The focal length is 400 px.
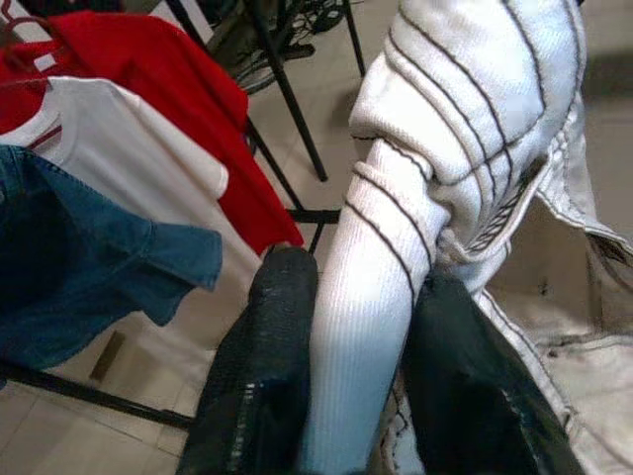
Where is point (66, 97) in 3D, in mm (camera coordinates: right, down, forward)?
(-323, -178, 510)

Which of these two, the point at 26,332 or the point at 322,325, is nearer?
the point at 322,325

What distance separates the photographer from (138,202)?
62.6cm

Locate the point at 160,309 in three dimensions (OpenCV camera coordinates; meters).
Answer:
(-0.253, 0.114, 0.639)

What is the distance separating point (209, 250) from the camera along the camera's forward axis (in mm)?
619

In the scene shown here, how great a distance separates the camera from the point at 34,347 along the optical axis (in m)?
0.592

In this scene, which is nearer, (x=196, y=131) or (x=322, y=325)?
(x=322, y=325)

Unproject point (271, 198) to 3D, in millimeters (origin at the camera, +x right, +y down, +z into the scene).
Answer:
(-100, -79, 825)

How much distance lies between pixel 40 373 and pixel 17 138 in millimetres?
320

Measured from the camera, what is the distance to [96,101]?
0.525 metres

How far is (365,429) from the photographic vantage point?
7.3cm

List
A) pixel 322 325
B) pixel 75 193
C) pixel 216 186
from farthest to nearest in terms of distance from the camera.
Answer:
pixel 216 186 > pixel 75 193 > pixel 322 325

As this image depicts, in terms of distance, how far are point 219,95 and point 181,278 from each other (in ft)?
1.006

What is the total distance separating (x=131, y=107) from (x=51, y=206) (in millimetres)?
167

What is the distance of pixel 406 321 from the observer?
0.234 feet

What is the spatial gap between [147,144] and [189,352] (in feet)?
1.703

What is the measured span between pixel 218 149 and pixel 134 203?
0.580ft

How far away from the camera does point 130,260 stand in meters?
0.559

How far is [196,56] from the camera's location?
625mm

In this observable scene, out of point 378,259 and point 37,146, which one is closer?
point 378,259

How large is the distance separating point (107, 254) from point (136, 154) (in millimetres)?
151

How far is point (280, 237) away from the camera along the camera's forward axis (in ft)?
2.998

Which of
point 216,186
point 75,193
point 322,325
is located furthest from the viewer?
point 216,186
